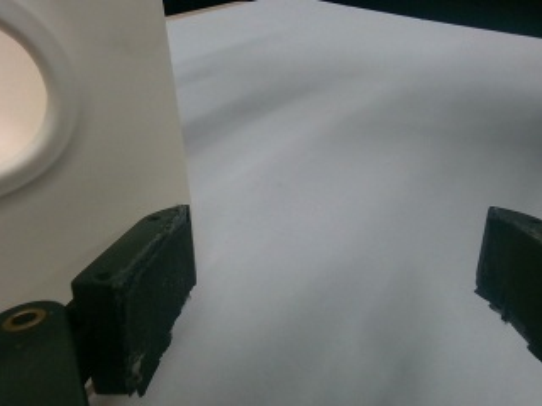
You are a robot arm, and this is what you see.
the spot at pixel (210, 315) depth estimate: 5.9 inches
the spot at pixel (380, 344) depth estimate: 5.4 inches
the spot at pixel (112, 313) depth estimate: 2.4 inches
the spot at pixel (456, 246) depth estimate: 6.9 inches
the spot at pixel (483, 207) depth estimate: 7.8 inches
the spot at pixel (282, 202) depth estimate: 8.0 inches
